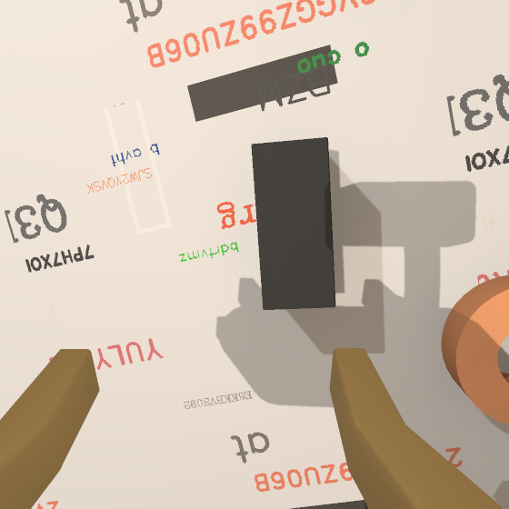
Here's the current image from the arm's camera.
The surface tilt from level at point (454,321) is 90 deg.
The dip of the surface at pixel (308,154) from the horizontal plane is 0 deg.
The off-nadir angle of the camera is 11 deg.
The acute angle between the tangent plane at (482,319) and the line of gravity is 90 deg.
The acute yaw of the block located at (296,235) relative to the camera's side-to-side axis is 86 deg.
